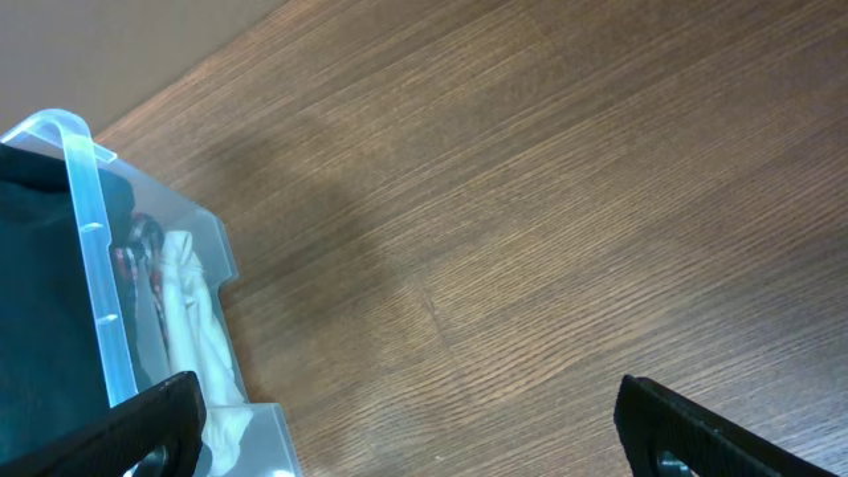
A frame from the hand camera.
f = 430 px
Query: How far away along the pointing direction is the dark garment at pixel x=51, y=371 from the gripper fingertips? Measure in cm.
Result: 7.3 cm
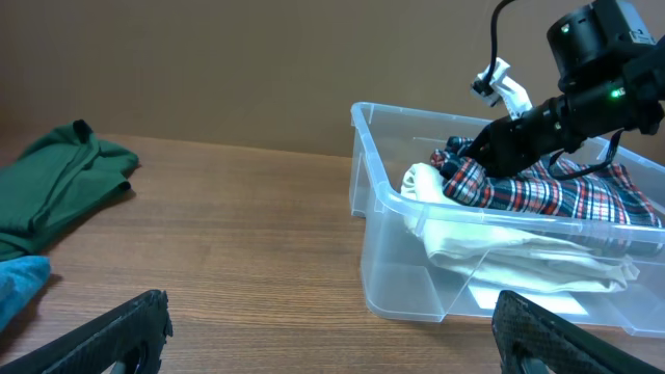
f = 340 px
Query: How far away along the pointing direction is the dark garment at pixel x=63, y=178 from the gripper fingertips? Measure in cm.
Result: 26.6 cm
